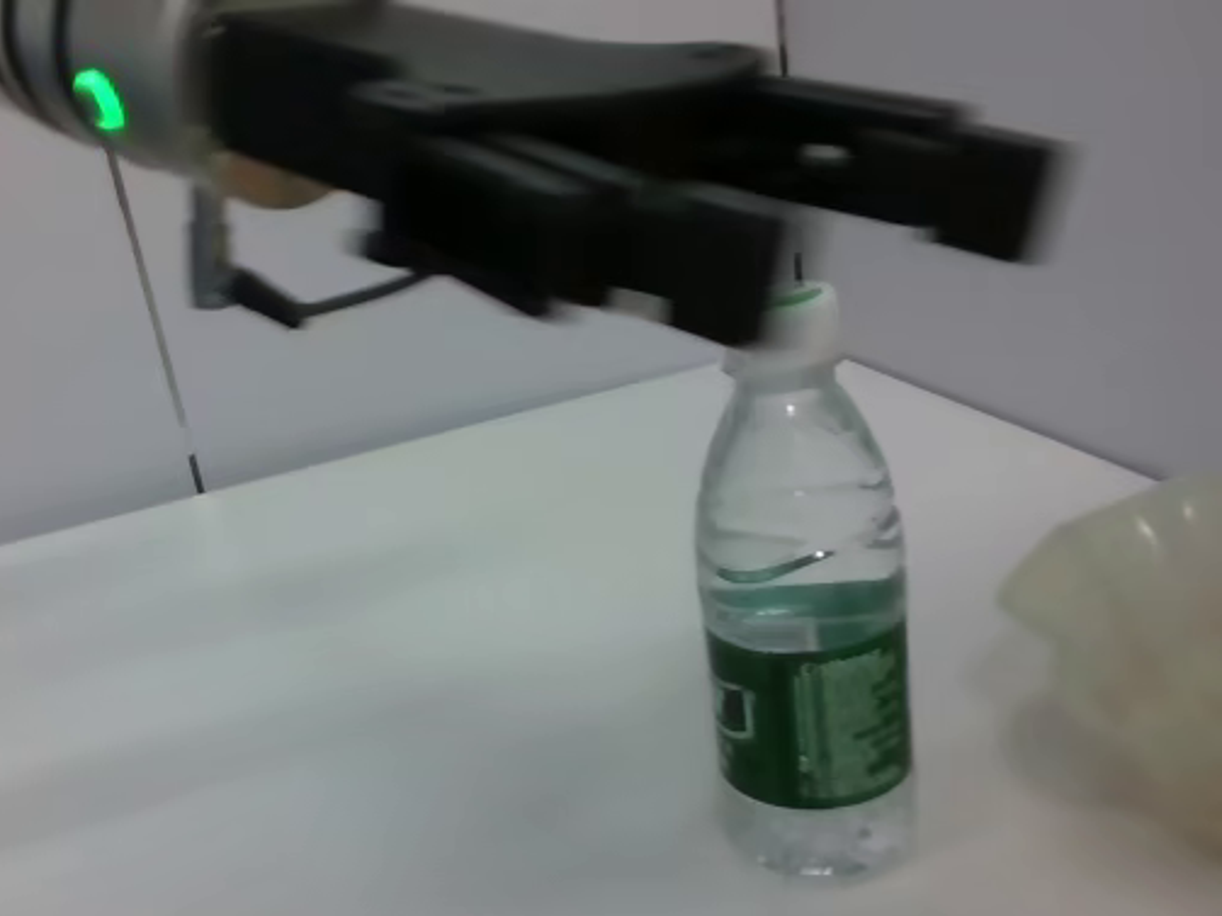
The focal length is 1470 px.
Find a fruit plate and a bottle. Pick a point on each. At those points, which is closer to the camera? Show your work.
Fruit plate: at (1138, 637), depth ≈ 51.7 cm
Bottle: at (807, 637), depth ≈ 42.0 cm
Comparison: 42.0 < 51.7
Closer: bottle
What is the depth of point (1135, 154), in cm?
64.4
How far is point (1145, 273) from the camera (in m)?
0.659
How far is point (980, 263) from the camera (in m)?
0.772
